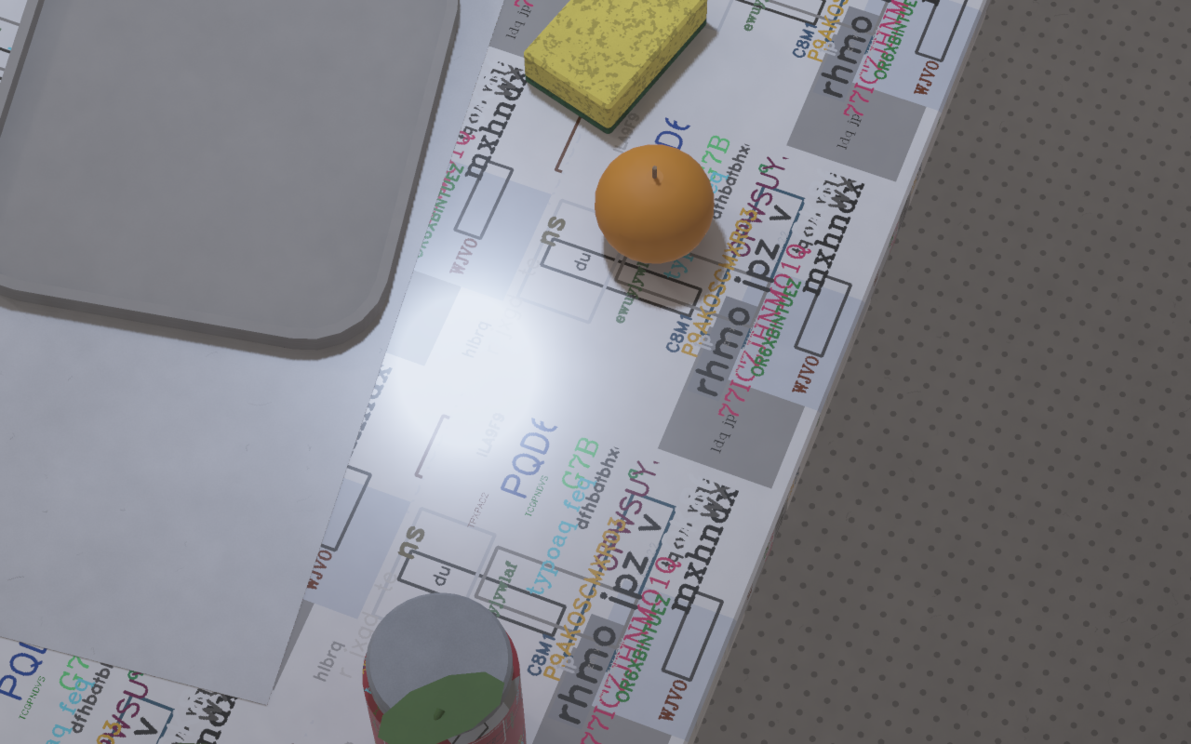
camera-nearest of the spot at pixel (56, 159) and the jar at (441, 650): The jar at (441, 650).
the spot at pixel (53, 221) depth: 1.83 meters.
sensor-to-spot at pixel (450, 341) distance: 1.79 meters.
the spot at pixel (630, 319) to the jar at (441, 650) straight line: 0.30 meters.
